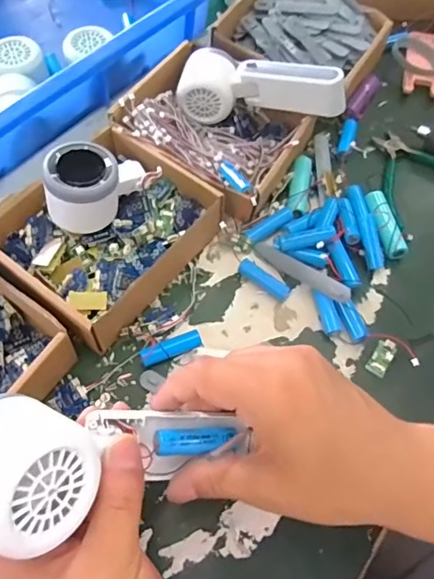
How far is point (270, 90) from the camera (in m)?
0.462
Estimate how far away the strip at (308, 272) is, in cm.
43.3
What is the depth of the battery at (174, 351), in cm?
40.1
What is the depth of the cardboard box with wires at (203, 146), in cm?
49.2
